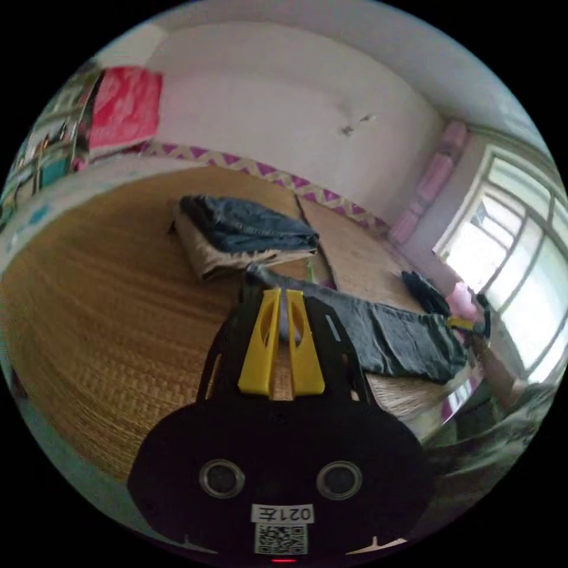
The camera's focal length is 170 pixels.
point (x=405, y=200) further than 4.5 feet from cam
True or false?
True
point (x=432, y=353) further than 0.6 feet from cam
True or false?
True
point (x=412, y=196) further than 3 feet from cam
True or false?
True
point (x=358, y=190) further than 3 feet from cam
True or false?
True
